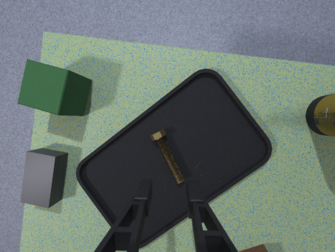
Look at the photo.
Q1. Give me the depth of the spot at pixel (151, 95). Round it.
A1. 25 cm

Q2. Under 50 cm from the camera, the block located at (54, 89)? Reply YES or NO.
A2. YES

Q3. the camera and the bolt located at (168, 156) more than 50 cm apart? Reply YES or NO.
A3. NO

